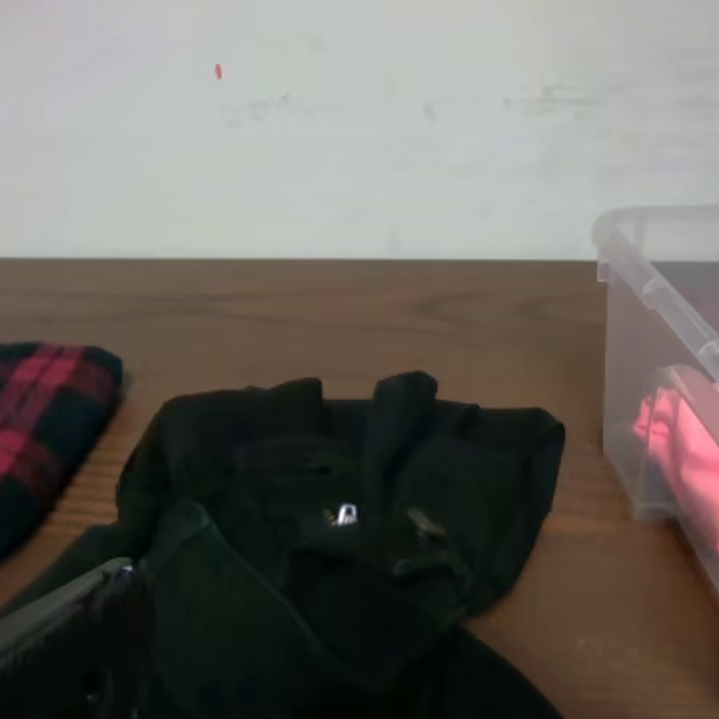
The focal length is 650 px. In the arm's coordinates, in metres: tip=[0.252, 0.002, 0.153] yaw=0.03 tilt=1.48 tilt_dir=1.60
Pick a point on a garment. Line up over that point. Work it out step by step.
Garment: at (328, 526)
Going straight down, the gripper lands: below the picture
Offset right in the picture ≈ -0.043 m
Offset up in the picture ≈ 0.108 m
Picture right, in the arm's axes = (cos(yaw), sin(yaw)) = (cos(0.03), sin(0.03)) = (1.000, 0.030)
Picture up, in the arm's axes = (-sin(yaw), cos(yaw)) = (-0.030, 1.000)
Move = offset right × picture right + offset up × picture up = -0.043 × (1.000, 0.030) + 0.108 × (-0.030, 1.000) = (-0.046, 0.107) m
New position = tip + move = (0.252, 0.002) + (-0.046, 0.107) = (0.206, 0.109) m
Length of the move = √((-0.046)² + 0.107²) = 0.116 m
Lined up before the move (within 0.02 m)? 0.116 ≥ 0.02, so no
